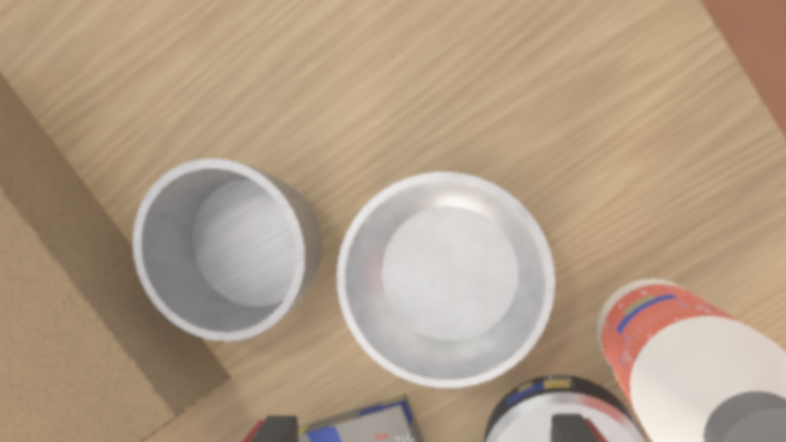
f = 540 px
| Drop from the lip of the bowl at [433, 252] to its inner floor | 0.027 meters |
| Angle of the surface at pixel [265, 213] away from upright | 90 deg |
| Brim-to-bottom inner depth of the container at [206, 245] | 0.038 meters |
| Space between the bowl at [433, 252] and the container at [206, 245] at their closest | 0.015 meters |
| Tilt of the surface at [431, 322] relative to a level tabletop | 0 deg |
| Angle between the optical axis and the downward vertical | 13 deg |
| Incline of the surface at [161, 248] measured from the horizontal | 83 deg |
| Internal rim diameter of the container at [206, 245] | 0.083 meters |
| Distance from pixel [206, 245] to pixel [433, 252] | 0.133 meters |
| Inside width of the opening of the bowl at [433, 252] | 0.099 meters |
